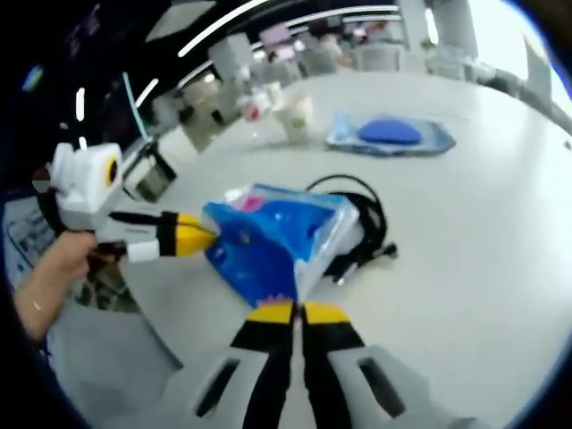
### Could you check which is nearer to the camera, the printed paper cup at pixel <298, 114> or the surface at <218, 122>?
printed paper cup at pixel <298, 114>

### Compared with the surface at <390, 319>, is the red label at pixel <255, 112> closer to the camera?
No

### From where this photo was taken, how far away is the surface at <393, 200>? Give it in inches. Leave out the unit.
7.7

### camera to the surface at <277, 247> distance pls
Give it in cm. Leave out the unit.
13.2

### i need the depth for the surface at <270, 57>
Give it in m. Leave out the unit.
2.143

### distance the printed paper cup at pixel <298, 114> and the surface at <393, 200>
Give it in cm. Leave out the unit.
21.4

